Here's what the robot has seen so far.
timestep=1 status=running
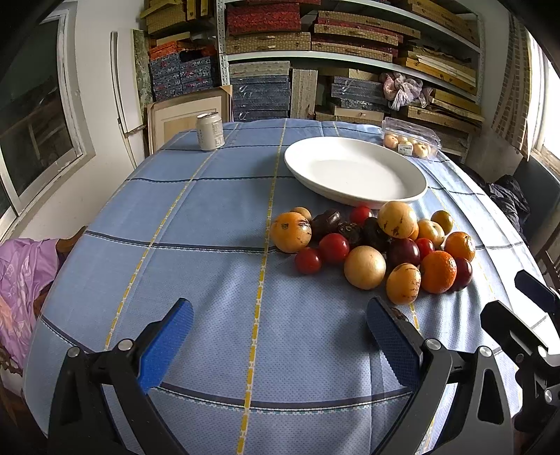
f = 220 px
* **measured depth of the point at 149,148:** 129.1 cm
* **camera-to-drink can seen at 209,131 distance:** 44.0 cm
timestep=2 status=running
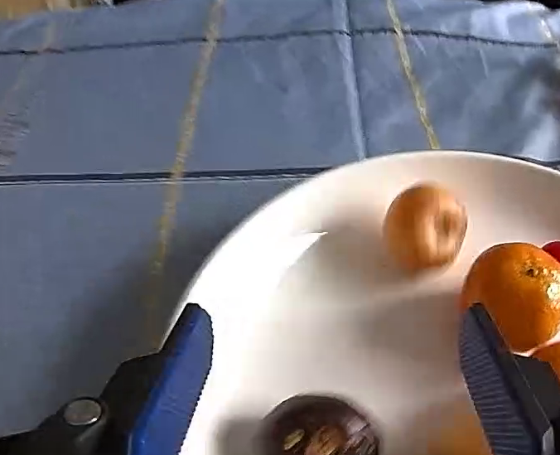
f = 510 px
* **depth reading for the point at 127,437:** 7.1 cm
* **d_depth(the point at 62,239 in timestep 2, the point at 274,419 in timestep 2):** 9.3 cm
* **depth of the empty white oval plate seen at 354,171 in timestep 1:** 37.0 cm
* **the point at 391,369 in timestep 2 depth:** 20.3 cm
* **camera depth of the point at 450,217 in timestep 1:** 24.0 cm
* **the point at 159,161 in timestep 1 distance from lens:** 44.1 cm
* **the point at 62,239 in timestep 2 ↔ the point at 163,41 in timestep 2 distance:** 21.5 cm
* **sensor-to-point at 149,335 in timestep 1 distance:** 7.2 cm
